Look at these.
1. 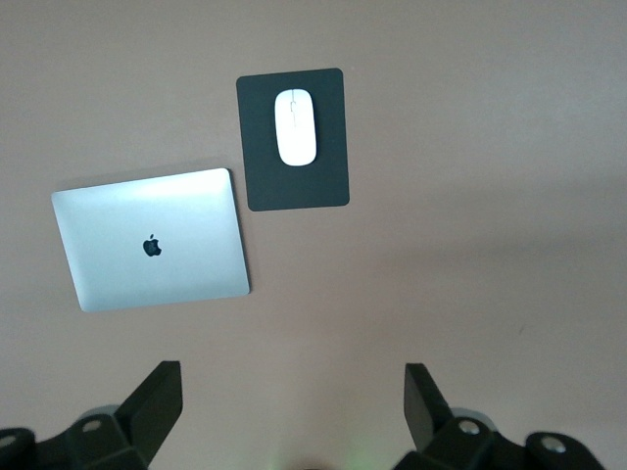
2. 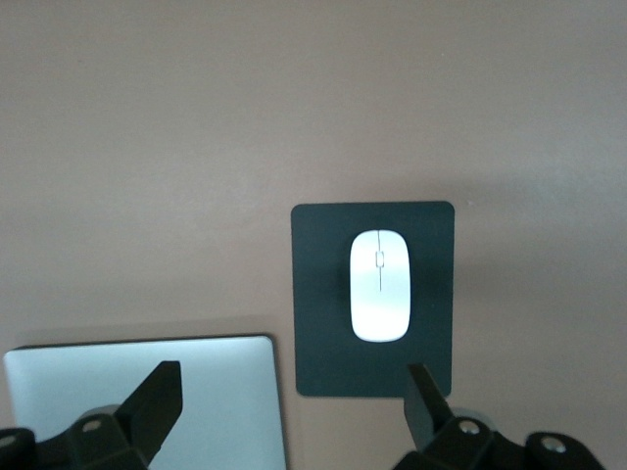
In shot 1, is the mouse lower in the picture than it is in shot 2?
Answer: no
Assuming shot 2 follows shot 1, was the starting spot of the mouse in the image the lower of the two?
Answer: no
